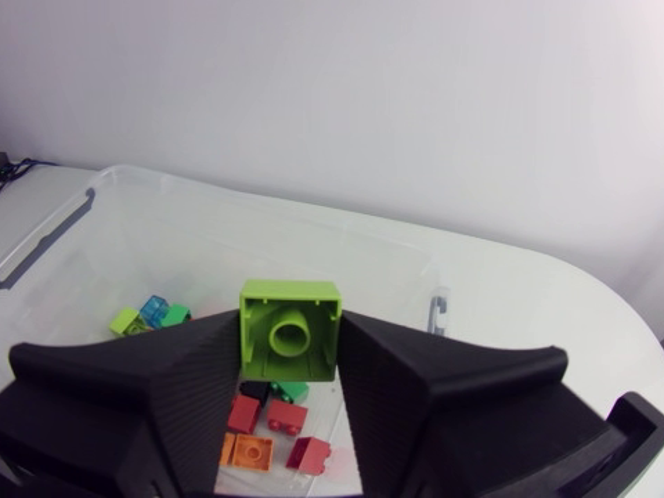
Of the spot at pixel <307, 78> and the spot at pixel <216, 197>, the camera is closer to the spot at pixel <216, 197>.
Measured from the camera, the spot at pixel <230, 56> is 356 millimeters away.
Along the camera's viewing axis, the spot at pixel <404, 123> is 403 millimeters out.
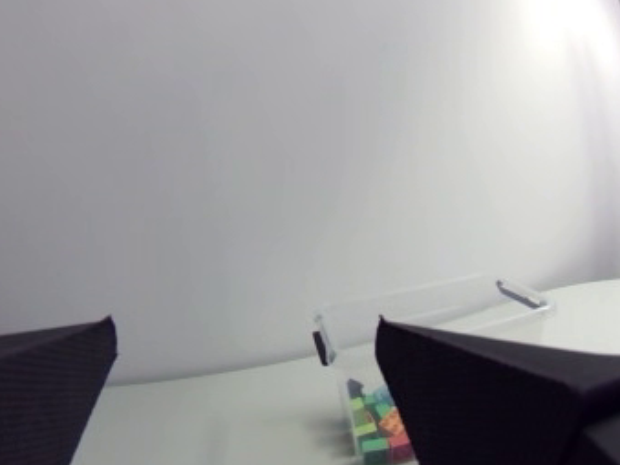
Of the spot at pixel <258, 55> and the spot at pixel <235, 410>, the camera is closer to the spot at pixel <235, 410>.
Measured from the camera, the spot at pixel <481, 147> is 892 millimeters away.
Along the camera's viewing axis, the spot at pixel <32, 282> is 680 millimeters out.
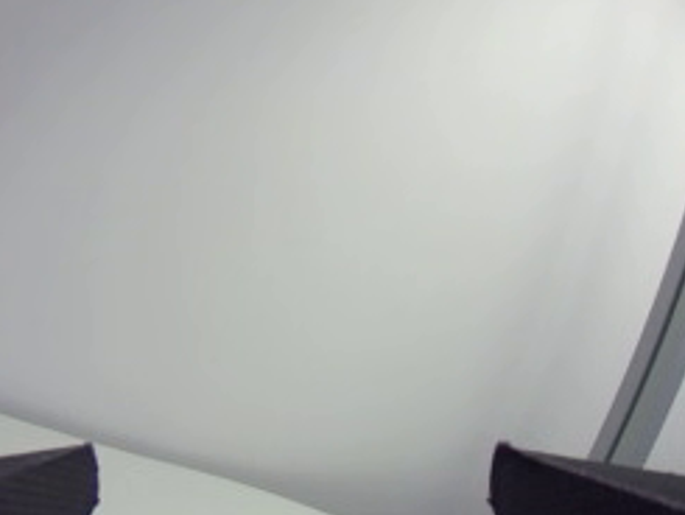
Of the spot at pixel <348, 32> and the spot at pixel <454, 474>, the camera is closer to the spot at pixel <348, 32>.
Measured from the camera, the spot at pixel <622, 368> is 948 millimeters away.
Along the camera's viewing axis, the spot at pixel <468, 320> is 864 millimeters out.
